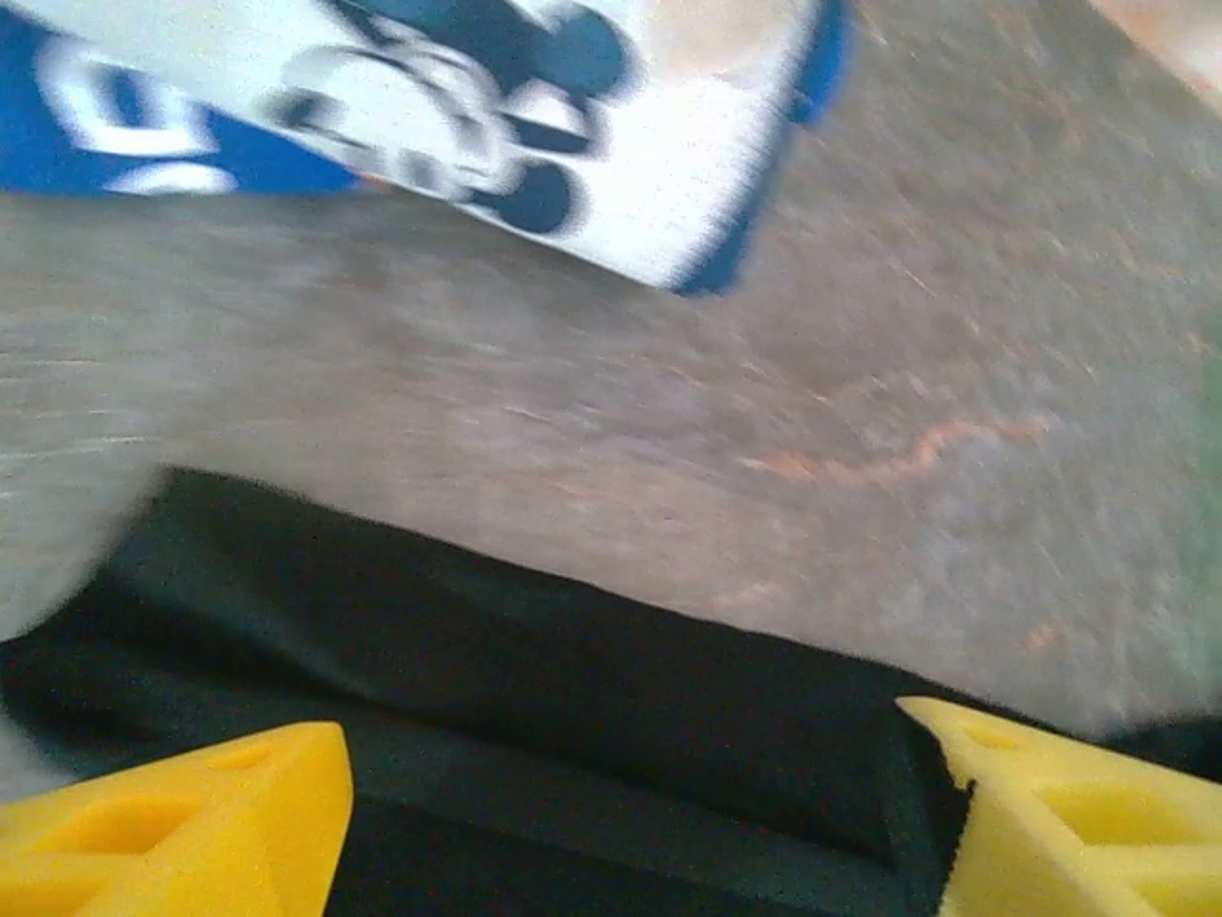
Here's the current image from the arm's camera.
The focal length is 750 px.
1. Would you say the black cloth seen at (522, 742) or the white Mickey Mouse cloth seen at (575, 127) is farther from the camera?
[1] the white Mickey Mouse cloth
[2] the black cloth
2
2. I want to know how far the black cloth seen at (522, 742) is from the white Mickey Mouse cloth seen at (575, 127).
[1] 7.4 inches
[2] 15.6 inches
1
